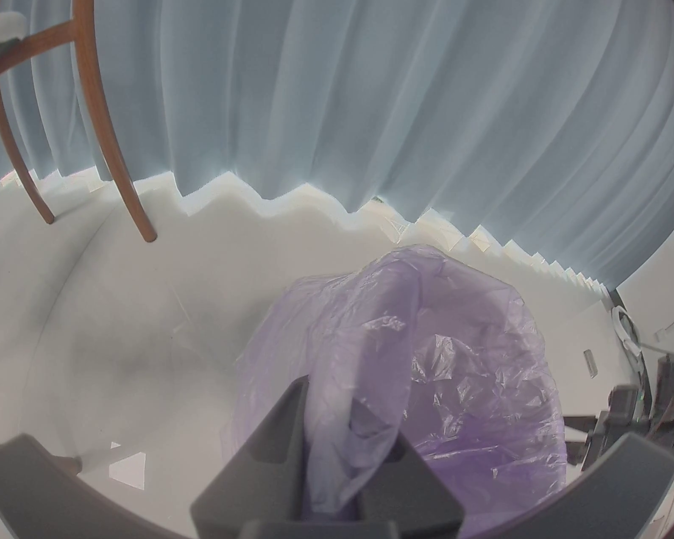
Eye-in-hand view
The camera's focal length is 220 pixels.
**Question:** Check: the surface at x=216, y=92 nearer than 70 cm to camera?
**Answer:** yes

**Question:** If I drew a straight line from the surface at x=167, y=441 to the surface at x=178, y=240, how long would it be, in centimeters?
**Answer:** 35.6

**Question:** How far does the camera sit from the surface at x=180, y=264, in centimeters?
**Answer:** 34.9

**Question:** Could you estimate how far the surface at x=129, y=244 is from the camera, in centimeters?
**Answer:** 33.1

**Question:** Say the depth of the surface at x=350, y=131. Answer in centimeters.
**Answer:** 41.0

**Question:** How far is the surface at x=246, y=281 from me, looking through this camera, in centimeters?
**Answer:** 37.5

